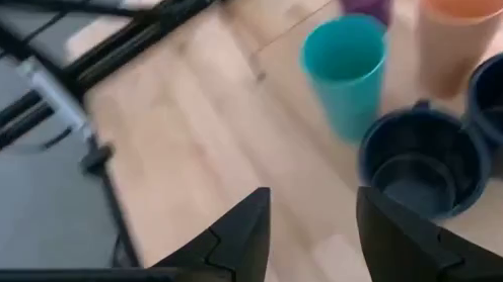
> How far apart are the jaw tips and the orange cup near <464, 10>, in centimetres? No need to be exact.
about 31cm
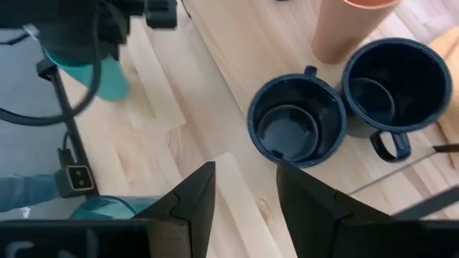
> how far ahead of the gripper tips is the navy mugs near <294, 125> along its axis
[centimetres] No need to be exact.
about 22cm
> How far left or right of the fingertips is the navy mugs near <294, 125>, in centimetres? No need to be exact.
right by 9cm
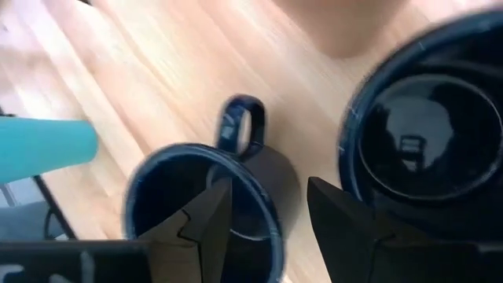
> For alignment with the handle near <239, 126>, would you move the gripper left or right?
left
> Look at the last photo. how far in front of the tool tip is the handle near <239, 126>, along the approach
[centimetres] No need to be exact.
about 5cm
